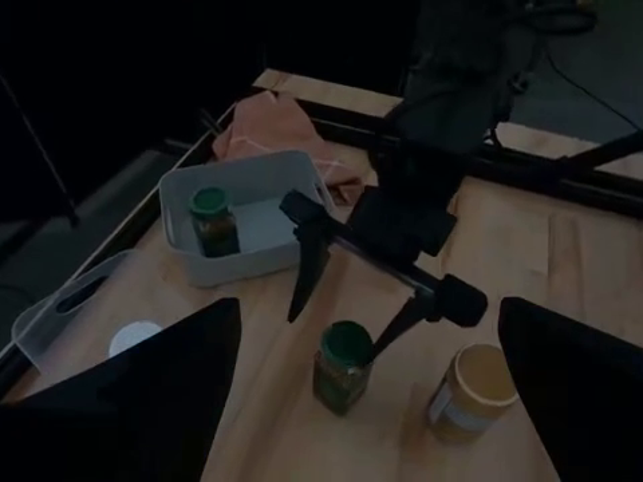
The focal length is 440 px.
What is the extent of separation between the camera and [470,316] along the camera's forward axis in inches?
12.67

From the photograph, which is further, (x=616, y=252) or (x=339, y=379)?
(x=616, y=252)

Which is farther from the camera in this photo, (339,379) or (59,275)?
(59,275)

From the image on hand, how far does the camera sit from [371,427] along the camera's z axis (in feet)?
1.408

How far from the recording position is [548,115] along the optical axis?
2287 millimetres

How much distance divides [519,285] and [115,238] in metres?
0.522

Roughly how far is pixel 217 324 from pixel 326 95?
0.796m

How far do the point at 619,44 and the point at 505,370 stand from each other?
137.92 inches

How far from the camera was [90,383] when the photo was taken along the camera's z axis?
0.208 ft

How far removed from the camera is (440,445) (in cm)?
41.9

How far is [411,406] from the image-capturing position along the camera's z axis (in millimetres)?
444

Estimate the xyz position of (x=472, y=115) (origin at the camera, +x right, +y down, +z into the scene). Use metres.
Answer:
(0.098, -0.082, 0.280)

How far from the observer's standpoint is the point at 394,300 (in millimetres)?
530

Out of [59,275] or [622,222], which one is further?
[59,275]

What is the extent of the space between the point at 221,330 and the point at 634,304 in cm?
62.1

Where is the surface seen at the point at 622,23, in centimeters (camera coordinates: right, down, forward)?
(223.9, -162.2, 313.9)

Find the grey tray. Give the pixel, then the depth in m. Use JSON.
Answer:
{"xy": [294, 176], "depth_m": 0.604}

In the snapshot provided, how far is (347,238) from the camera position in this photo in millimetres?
363
